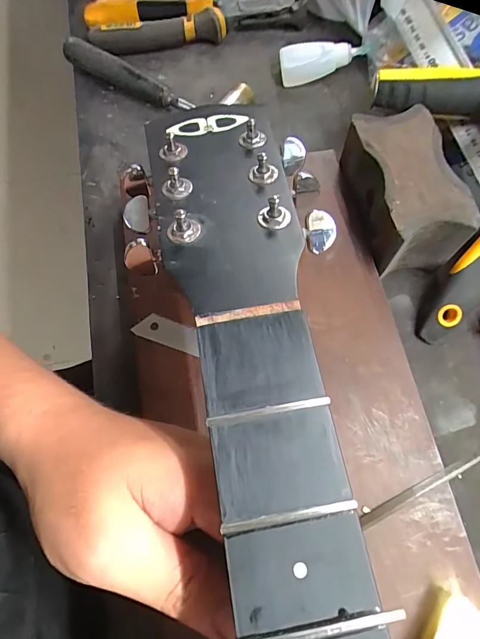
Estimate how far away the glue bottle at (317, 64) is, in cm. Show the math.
Endpoints: (280, 68), (367, 51)
Physical size ≈ 7.9 cm
Size in the image = √((367 - 280)² + (68 - 51)²) = 89 px
Focal length ≈ 400 px
Depth = focal length · physical size / size in the image = 400 · 7.9 / 89 = 35.5 cm
